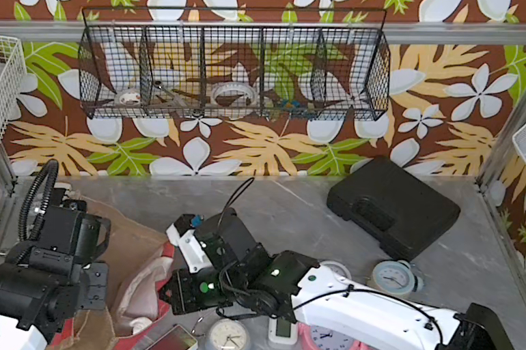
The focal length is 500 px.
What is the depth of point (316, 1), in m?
0.91
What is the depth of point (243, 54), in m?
0.96
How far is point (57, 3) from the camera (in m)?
0.92
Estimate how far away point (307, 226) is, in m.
1.15
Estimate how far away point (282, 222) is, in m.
1.14
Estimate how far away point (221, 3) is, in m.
0.92
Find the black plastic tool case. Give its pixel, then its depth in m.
(398, 211), 1.090 m
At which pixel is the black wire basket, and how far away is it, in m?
(334, 63), 0.983 m
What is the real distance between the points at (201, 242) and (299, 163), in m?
0.65
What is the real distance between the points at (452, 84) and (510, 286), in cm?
44.3
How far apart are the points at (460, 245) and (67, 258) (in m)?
0.89
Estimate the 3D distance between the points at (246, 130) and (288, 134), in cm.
10.0
